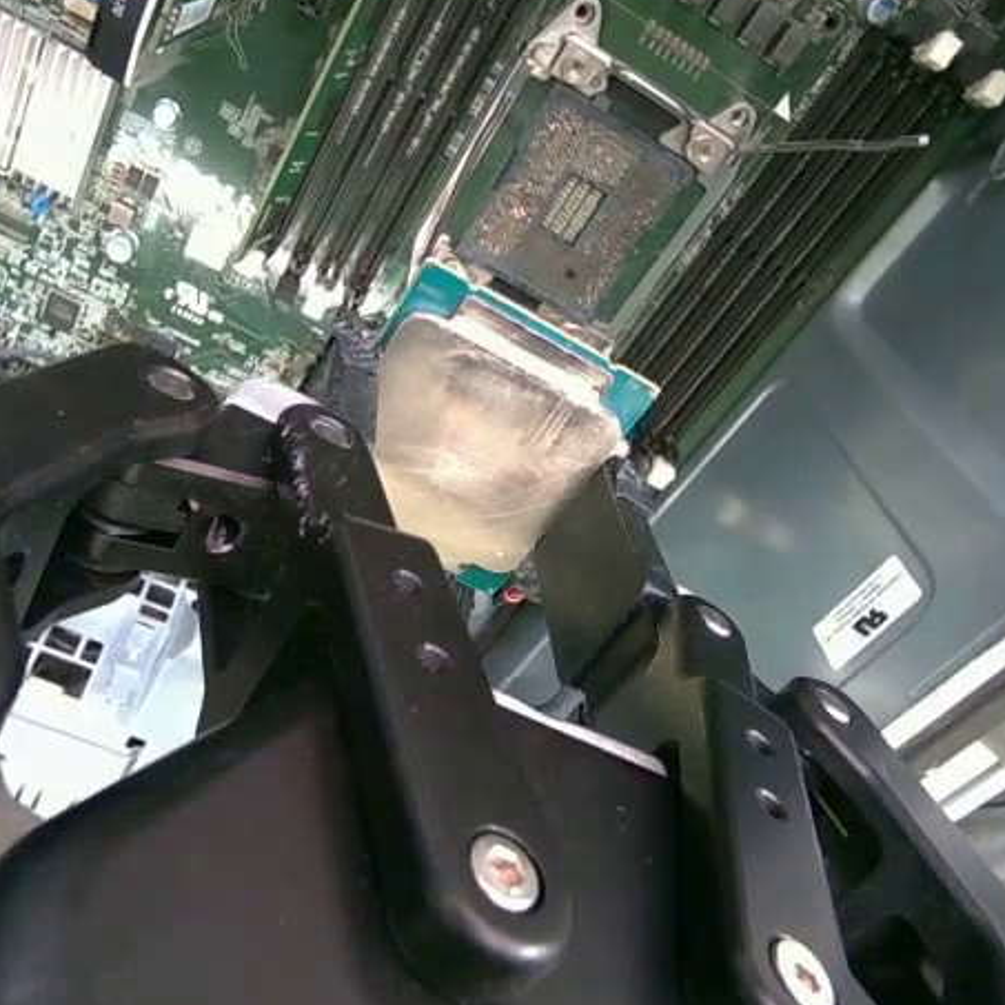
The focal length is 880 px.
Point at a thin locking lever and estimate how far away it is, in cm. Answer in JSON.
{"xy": [886, 143], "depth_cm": 25.9}
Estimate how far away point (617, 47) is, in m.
0.248
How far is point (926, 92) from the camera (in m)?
0.249
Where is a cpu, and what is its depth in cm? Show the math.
Pixel: (489, 433)
Edges: (378, 379), (573, 489)
Size in the image = √((573 - 378)² + (489 - 379)²) = 224 px
Real size ≈ 3.8 cm
Depth = focal length × real size / size in the image = 880 × 3.8 / 224 = 14.9 cm
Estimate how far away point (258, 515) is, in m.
0.107
